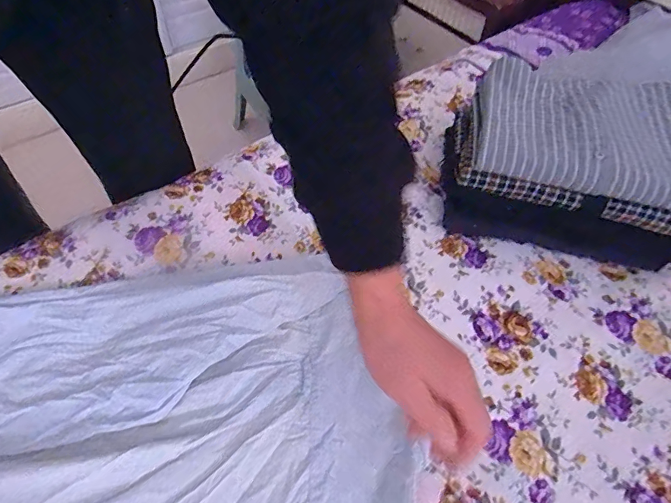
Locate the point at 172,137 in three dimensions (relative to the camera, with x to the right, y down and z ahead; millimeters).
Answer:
(-235, -165, 606)

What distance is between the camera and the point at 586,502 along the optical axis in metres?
0.40

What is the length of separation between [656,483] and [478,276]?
0.806 ft

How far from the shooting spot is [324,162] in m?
0.34

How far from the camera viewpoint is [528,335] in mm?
479

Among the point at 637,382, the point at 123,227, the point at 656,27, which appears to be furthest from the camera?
the point at 656,27

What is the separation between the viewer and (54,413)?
0.40 meters

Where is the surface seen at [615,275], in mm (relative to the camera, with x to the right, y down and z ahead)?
(336, 29, 538)

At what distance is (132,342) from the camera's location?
434mm

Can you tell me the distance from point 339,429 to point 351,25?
0.34m

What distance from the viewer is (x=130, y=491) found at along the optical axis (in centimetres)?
36.1

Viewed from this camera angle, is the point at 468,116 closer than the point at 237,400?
No

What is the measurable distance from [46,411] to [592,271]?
0.62 metres

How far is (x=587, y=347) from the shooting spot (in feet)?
1.56

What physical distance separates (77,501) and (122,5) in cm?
53.4

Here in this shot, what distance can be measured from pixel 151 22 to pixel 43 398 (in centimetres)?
44.9

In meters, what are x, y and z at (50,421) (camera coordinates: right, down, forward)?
(-0.271, 0.162, 0.394)

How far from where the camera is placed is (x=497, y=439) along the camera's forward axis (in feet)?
1.41

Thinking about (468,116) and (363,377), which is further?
(468,116)

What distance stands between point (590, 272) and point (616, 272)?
3.6 centimetres

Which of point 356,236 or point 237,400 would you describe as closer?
point 356,236

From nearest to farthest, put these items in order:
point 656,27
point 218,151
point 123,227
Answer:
point 123,227
point 656,27
point 218,151

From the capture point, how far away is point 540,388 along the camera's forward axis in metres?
0.45
